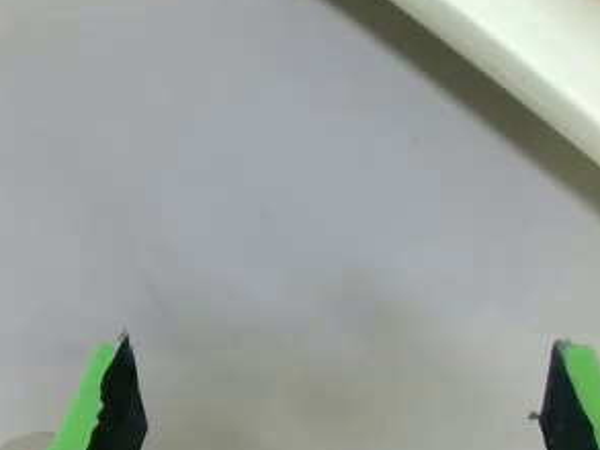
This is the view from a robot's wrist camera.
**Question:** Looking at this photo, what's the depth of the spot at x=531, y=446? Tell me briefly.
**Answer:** Maybe 28.2cm.

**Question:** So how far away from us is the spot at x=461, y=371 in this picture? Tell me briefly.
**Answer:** It's about 28.0cm away.

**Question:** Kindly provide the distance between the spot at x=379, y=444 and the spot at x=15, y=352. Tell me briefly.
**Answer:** Somewhere around 14.1cm.

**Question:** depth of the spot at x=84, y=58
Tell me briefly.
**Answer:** Around 27.1cm.

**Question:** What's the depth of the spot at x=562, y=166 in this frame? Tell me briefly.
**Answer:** Looks like 29.1cm.

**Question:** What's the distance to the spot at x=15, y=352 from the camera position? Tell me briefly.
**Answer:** It's roughly 26.0cm from the lens.

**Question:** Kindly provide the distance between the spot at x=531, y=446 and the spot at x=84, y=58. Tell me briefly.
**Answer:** approx 23.4cm

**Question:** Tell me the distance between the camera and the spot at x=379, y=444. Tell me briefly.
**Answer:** The spot at x=379, y=444 sits about 27.5cm away.

